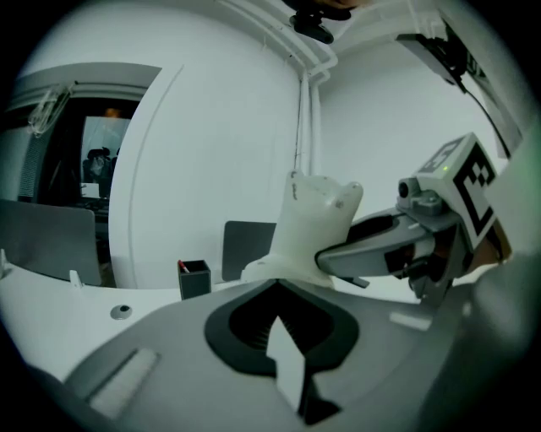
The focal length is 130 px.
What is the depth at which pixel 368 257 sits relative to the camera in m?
0.081

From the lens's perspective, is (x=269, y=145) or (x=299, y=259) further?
(x=269, y=145)

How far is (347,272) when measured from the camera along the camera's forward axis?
96mm

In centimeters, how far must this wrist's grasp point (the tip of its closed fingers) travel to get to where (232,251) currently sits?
37.3

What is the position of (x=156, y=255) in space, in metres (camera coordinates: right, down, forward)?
(-0.527, 0.182, 0.451)

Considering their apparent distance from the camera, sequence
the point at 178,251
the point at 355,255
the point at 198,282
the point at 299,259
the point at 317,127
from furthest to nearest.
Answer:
the point at 317,127
the point at 178,251
the point at 198,282
the point at 299,259
the point at 355,255

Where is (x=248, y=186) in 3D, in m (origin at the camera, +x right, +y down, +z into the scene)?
(-0.139, -0.179, 0.748)

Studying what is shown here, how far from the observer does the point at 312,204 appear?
12.5 centimetres

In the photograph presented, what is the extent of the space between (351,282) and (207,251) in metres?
0.733

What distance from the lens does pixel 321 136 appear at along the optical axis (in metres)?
1.077

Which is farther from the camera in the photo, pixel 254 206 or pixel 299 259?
pixel 254 206

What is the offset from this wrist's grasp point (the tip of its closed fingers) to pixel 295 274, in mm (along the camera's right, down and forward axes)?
(15, 6, 9)

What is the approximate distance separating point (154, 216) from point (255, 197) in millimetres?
552

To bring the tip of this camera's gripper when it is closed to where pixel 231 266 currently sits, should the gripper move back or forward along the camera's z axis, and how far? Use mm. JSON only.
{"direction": "forward", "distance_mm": 331}

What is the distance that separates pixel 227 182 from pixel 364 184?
3.065 ft

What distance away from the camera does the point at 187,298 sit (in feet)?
0.894

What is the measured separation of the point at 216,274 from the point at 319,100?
1.886 m

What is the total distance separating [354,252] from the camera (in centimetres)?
8.8

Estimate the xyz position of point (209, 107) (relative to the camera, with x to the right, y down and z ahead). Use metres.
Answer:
(-0.345, -0.596, 0.532)

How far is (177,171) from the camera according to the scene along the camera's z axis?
491mm

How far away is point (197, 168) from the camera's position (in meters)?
0.550

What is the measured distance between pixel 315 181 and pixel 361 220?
82 mm

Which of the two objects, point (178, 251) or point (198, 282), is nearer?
point (198, 282)

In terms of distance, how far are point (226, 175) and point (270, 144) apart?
405 millimetres

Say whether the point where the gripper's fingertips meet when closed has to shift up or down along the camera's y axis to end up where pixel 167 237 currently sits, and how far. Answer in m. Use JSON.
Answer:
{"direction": "down", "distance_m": 0.047}

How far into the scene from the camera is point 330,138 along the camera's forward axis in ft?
3.294

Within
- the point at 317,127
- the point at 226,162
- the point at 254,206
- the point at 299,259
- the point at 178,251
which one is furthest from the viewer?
the point at 317,127
